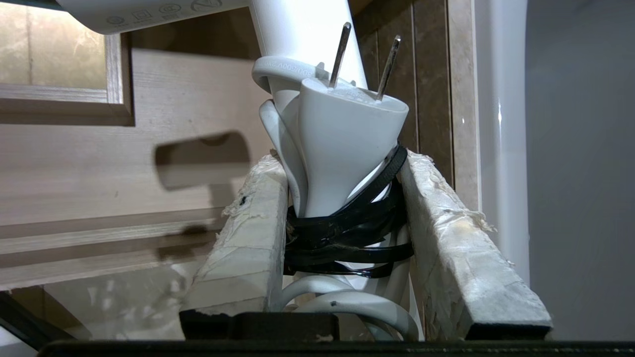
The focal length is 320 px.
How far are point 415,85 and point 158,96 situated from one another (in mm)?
415

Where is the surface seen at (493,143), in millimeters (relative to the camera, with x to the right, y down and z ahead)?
(225, -47, 410)

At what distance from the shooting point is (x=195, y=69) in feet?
1.839

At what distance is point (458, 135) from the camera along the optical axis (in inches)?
15.71

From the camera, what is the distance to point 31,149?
0.451 metres

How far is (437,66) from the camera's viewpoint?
1.330ft

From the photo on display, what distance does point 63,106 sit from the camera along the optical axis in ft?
1.384

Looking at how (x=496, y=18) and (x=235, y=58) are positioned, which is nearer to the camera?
(x=496, y=18)

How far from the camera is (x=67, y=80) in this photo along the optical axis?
0.454 m

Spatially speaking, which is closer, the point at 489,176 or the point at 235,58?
the point at 489,176

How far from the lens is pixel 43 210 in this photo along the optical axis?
0.457m

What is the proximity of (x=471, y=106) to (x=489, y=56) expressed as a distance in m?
0.072

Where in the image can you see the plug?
(347, 129)

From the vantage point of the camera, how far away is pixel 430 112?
41.6cm

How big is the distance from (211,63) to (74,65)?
0.661 feet

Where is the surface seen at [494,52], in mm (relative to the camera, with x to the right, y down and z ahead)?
(228, -165, 412)

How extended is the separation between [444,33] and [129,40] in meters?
0.483
